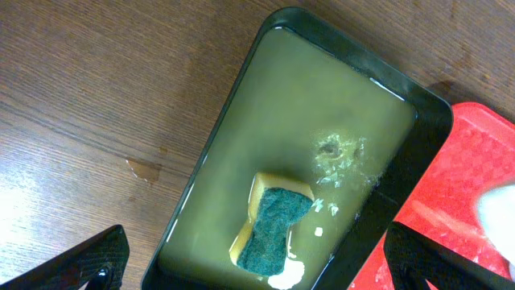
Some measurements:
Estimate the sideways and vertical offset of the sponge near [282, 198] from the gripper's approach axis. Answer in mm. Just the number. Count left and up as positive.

[-21, -71]

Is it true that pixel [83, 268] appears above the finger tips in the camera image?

no

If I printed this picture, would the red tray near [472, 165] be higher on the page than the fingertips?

yes

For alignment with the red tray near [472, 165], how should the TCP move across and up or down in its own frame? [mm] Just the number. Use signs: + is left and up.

[-242, -76]

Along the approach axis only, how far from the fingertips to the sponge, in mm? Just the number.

116

